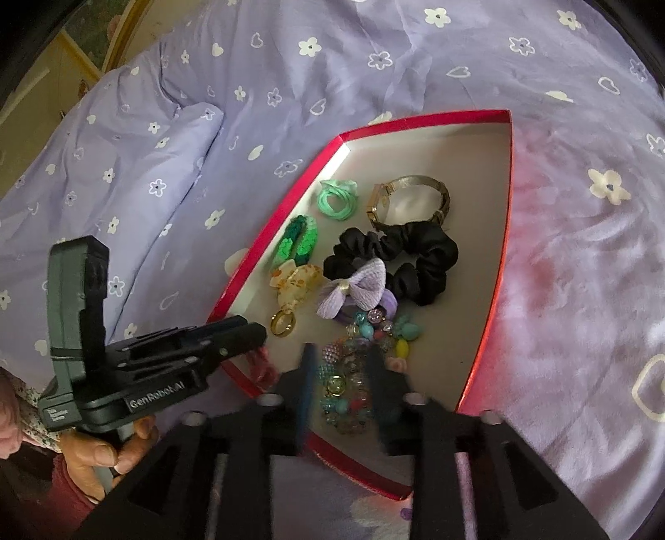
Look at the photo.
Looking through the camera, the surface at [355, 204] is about 8.8 inches away.
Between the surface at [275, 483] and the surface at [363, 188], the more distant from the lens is the surface at [363, 188].
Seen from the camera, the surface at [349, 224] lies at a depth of 8.5 inches.
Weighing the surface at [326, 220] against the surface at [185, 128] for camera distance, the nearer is the surface at [326, 220].
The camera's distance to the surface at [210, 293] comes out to 10.4 inches.
